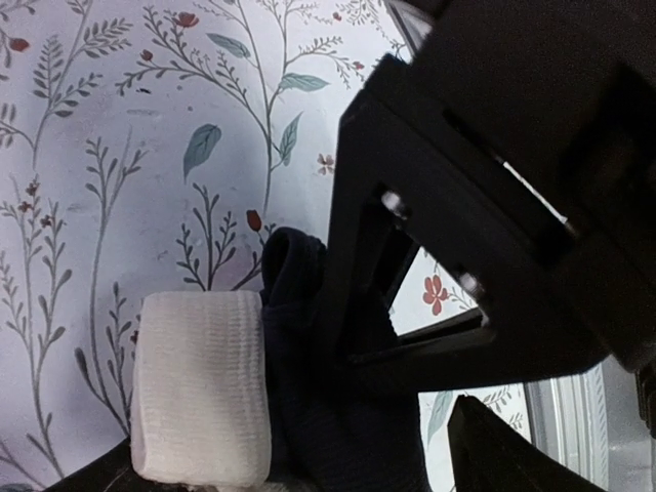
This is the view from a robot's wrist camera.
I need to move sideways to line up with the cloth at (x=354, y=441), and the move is 0.7 cm right.
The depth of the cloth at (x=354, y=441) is 8.1 cm.
